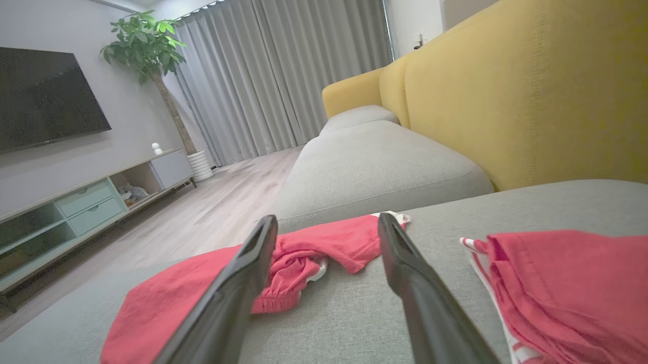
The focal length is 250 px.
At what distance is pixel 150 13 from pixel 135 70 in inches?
30.93

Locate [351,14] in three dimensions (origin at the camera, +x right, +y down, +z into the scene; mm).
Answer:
(316, -2293, 2981)

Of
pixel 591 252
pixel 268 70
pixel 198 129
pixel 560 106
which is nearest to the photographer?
pixel 591 252

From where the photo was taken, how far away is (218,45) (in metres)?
3.262

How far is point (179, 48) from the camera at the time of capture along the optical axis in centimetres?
299.7

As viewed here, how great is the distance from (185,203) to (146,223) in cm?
37.3

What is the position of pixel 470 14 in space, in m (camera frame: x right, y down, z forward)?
(0.689, -0.895, 1.145)

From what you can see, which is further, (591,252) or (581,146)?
(581,146)

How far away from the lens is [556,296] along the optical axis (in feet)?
0.502

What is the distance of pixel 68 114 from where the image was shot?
77.55 inches

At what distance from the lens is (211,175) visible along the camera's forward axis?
3.347 metres

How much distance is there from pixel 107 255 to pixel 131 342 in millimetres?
2043

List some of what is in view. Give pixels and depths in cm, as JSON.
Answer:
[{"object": "red garment", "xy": [284, 253], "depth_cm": 28.6}]

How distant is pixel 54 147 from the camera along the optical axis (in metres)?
1.904

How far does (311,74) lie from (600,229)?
3.544m

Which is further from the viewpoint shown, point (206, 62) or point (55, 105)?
point (206, 62)

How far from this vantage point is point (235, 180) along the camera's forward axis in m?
2.754

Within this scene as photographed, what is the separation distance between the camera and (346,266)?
0.280 meters
